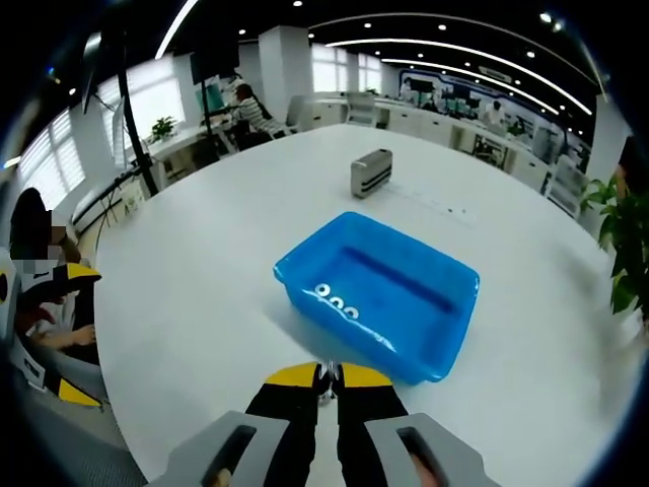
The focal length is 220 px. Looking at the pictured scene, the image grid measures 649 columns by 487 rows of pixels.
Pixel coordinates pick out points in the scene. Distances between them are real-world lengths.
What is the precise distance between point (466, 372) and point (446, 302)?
8.2 cm

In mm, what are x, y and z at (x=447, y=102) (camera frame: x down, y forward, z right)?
(-3678, 3421, 2831)

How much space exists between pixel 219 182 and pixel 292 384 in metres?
0.53

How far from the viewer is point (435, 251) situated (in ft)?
0.65

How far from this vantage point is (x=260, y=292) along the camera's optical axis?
0.764ft

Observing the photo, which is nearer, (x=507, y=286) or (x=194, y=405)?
(x=194, y=405)

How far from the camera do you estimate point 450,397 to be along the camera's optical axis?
142mm

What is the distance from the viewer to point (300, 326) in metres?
0.20

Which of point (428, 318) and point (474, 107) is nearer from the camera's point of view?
point (428, 318)

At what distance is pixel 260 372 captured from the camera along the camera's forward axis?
169 millimetres

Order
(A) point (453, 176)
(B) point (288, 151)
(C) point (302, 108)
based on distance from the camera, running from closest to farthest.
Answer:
(A) point (453, 176)
(B) point (288, 151)
(C) point (302, 108)

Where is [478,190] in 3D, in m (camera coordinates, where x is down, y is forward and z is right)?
(-0.176, 0.425, 0.383)

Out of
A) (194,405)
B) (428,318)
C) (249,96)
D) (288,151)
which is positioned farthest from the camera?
(249,96)

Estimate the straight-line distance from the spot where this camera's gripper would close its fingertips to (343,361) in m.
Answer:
0.06

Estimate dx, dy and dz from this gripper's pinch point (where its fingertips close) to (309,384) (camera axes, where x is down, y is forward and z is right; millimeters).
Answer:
(-10, -47, -11)

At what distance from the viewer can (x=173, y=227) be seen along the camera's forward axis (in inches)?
13.30

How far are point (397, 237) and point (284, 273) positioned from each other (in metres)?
0.12

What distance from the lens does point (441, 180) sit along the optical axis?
1.464 feet

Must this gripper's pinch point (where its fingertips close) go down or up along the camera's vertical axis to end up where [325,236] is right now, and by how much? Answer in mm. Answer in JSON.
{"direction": "up", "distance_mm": 86}

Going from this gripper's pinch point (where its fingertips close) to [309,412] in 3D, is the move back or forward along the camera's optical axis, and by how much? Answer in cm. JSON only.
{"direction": "back", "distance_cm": 6.5}

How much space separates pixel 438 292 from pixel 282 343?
173 millimetres

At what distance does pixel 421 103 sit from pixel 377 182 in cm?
541.3

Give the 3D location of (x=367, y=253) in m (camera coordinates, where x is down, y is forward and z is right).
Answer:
(-0.008, 0.257, 0.049)

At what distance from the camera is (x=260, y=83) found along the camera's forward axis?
3.15 m

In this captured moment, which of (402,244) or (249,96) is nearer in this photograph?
(402,244)

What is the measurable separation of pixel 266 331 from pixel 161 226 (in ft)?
1.14

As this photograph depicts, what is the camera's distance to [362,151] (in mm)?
578
